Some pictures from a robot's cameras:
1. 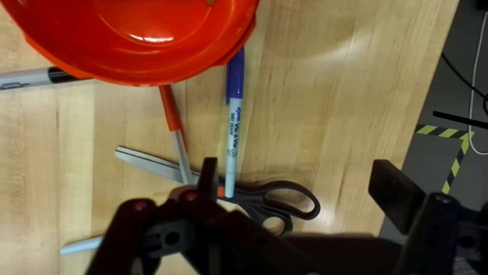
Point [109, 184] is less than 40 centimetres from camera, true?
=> yep
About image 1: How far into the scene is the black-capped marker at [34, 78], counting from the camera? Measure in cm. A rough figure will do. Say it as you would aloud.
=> twenty-one centimetres
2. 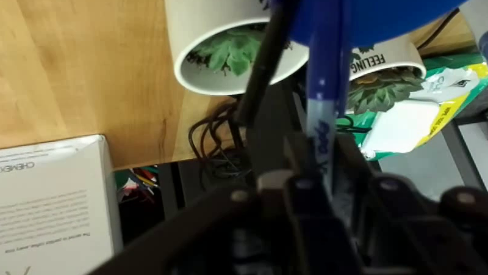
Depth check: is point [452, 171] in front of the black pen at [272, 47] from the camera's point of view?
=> nope
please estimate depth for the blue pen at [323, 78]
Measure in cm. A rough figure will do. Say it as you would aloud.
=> fourteen centimetres
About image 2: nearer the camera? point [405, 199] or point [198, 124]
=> point [405, 199]
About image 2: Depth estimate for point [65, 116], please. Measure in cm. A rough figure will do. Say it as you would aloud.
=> thirty-seven centimetres
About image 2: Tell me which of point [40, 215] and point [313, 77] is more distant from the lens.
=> point [40, 215]
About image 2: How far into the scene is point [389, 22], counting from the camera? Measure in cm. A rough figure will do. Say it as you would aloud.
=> seventeen centimetres
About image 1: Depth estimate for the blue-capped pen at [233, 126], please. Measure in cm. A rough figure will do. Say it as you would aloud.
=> twenty-four centimetres
